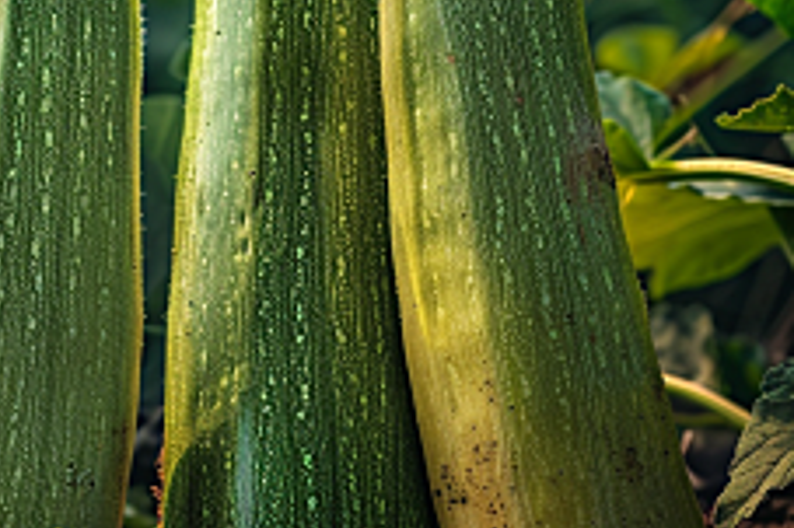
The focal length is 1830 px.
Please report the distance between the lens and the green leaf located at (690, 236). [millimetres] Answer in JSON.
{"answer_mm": 390}
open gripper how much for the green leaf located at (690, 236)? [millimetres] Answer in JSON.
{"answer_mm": 21}
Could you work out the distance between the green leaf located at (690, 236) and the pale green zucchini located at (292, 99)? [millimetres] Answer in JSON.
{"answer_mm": 114}
